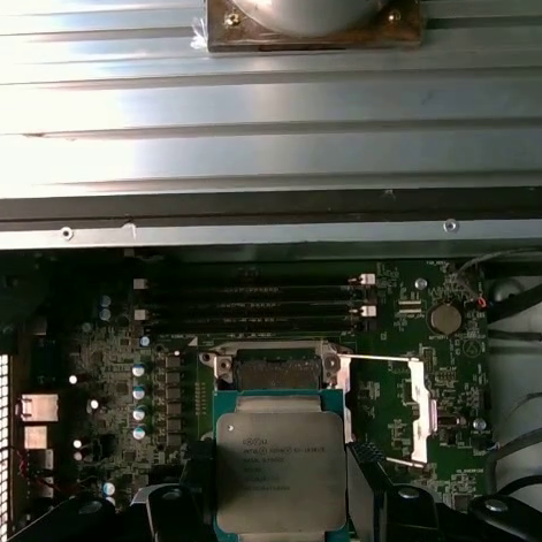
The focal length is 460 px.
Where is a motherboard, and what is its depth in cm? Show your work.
Position in the image: (162, 336)
Endpoints: (66, 384), (487, 384)
Size in the image = 487 - 66 = 421 px
Physical size ~ 28.5 cm
Distance from the camera = focal length * physical size / size in the image = 460 * 28.5 / 421 = 31.1 cm
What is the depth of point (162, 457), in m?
0.305
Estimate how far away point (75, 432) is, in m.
0.305
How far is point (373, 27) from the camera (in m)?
0.331
